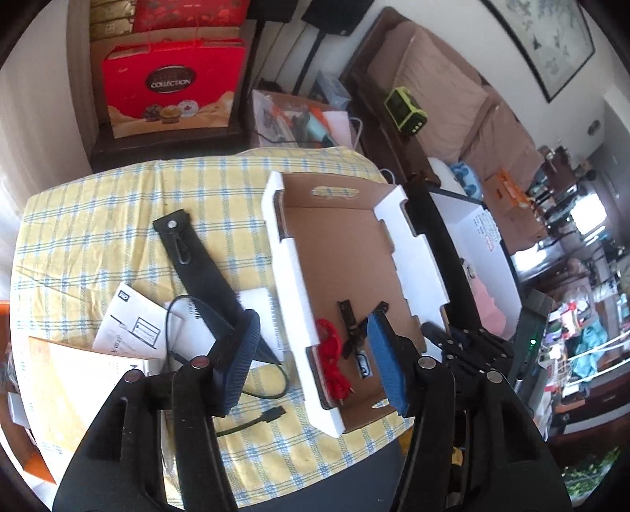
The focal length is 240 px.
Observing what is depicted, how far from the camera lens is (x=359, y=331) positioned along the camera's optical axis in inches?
9.81

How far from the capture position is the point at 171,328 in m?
0.184

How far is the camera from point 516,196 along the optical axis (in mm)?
1087

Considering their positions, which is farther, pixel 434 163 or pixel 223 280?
pixel 434 163

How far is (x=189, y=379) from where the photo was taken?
65mm

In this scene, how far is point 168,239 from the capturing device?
0.721ft

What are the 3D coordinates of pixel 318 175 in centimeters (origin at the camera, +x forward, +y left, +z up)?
(25.8, -0.6, 8.7)

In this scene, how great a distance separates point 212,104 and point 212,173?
35.5cm

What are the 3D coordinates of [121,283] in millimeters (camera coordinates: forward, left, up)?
(178, 182, -27)

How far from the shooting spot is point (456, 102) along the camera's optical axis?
756 millimetres

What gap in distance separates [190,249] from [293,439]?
0.705 ft

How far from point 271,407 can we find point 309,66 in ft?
3.679

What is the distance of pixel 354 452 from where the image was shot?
193 millimetres

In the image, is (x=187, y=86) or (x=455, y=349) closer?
(x=455, y=349)

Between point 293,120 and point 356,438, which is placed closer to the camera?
point 356,438

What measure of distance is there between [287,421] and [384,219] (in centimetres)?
28.3

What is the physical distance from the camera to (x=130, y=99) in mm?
342

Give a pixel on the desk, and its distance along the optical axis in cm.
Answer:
(118,221), 20.5 cm
